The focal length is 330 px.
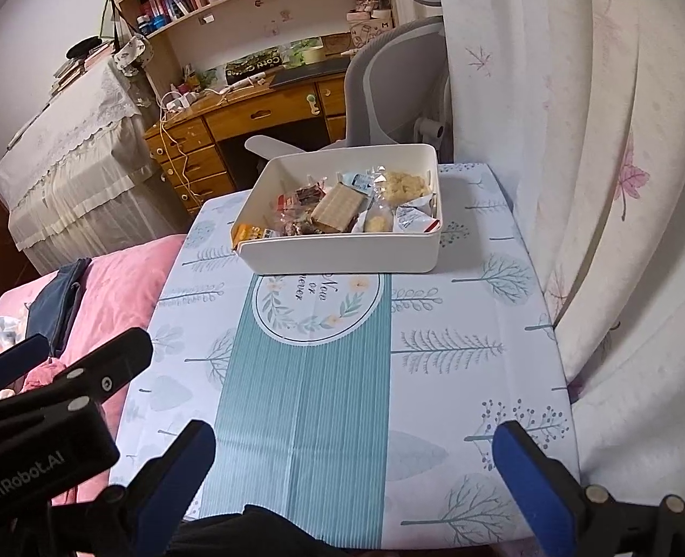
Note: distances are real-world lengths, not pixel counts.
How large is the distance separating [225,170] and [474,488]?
59.91 inches

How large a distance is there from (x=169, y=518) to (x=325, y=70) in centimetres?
133.9

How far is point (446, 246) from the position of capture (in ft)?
1.66

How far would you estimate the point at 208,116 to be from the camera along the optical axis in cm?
120.7

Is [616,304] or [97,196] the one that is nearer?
[616,304]

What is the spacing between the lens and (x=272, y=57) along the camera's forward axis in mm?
1301

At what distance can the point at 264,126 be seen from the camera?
125.6 centimetres

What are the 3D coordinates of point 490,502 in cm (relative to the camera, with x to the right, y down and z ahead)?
(15.9, 23.3, 26.9)

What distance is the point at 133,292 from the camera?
0.81 metres

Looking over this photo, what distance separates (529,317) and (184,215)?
5.719 feet

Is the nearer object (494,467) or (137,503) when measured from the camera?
(137,503)

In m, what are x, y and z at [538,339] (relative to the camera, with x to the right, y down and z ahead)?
(0.258, 0.072, 0.377)

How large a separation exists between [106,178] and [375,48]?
4.856 ft

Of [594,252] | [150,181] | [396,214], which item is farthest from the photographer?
[150,181]

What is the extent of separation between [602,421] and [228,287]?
1.854 ft

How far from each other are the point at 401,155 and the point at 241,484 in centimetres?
58.3

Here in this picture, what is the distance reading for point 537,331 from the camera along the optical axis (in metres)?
0.38

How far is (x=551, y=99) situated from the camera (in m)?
0.27

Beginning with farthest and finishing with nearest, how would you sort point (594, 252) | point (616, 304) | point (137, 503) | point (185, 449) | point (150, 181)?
point (150, 181)
point (594, 252)
point (616, 304)
point (185, 449)
point (137, 503)

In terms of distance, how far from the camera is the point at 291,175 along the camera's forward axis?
651 millimetres

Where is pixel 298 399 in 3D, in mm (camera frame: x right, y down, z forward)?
(-56, 150, 393)

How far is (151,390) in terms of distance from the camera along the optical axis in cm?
44.6

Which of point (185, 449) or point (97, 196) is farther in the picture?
point (97, 196)
